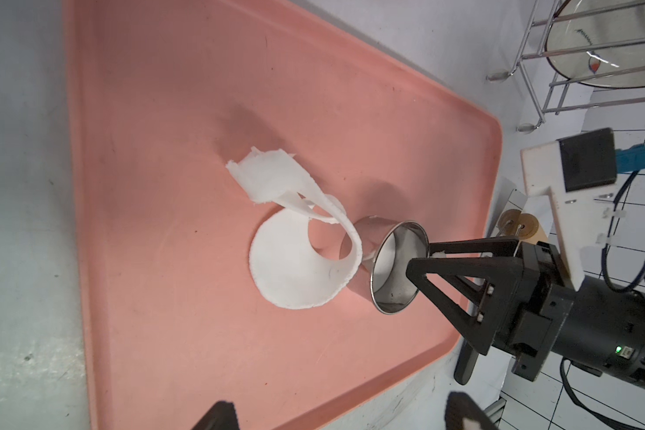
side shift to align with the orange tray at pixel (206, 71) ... left by 0.06 m
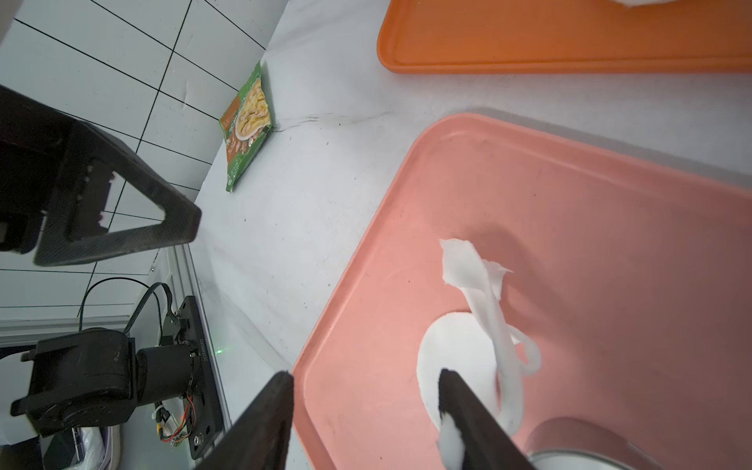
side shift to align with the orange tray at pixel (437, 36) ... right by 0.06 m
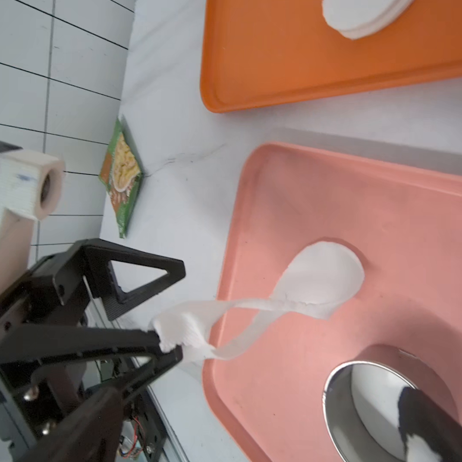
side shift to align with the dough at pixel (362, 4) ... right by 0.06 m
